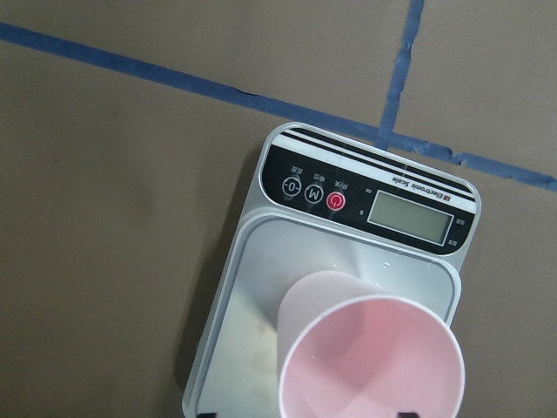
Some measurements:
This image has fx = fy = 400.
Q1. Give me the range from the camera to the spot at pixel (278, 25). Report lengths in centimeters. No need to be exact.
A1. 25 cm.

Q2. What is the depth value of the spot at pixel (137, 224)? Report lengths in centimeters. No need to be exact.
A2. 26 cm.

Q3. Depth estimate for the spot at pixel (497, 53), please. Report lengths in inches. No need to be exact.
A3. 11 in.

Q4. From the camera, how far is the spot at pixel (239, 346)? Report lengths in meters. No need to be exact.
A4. 0.24 m.

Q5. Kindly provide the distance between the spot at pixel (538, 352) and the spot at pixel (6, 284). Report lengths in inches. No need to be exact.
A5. 15 in.

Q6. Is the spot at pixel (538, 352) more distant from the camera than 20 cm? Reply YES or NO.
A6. YES.

